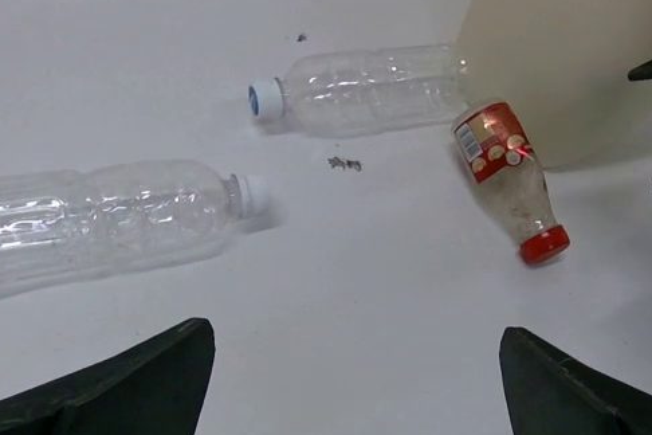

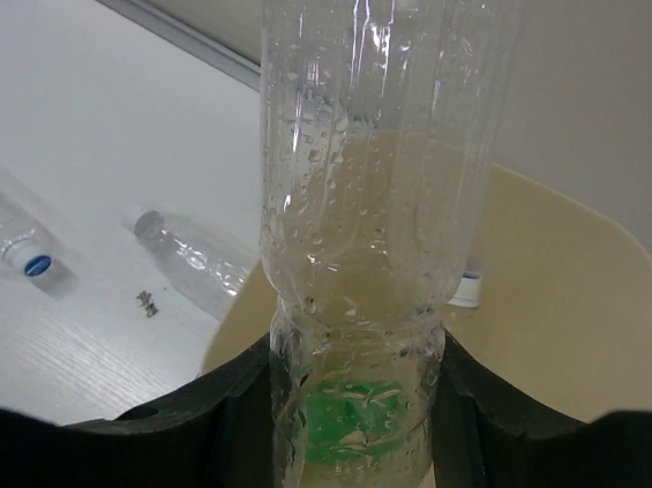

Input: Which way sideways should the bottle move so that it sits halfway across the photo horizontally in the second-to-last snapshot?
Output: right
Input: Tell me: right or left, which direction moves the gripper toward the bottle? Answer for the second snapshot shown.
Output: left
